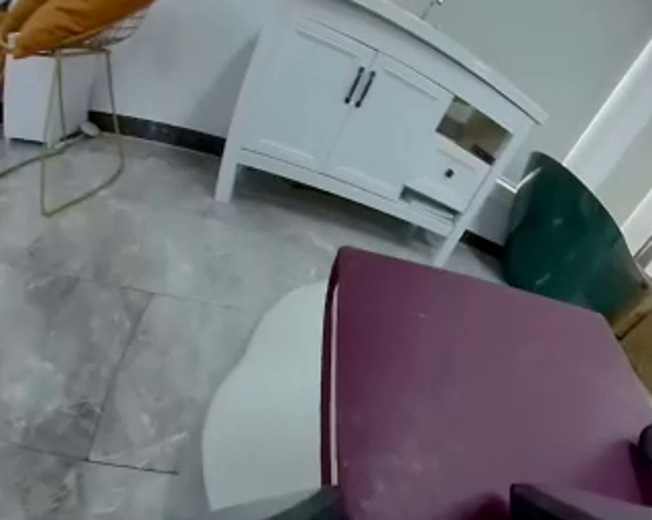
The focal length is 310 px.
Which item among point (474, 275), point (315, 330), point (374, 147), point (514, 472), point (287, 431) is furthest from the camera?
point (474, 275)

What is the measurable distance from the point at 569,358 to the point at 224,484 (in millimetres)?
314

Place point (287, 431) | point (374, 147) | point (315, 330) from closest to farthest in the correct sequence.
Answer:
point (287, 431) < point (315, 330) < point (374, 147)

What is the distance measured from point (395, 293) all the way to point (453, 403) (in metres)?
0.05

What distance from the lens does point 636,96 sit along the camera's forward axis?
121.4cm

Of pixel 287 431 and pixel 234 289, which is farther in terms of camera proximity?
pixel 234 289

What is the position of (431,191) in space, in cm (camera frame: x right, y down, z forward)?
(37.9, -26.9, 113.2)

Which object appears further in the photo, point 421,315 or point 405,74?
point 405,74

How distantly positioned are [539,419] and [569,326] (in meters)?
0.06

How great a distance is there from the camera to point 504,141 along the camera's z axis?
1044 millimetres

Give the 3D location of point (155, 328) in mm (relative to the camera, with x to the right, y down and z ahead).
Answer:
(-356, 121, 629)

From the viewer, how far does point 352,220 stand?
54.22 inches

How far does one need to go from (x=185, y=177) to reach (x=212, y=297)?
0.69 meters

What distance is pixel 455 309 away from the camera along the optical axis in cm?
11.8

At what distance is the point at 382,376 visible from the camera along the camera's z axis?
98 millimetres

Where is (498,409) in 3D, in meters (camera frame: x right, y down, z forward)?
(0.062, 0.054, 0.091)

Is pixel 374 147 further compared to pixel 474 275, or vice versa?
pixel 474 275

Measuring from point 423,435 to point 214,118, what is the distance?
1.60 metres

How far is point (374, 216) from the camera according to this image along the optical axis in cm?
150.3

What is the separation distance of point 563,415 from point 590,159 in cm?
210.7

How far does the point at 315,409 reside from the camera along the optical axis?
0.33 meters

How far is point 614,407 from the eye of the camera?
9.1cm

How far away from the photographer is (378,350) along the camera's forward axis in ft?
0.34
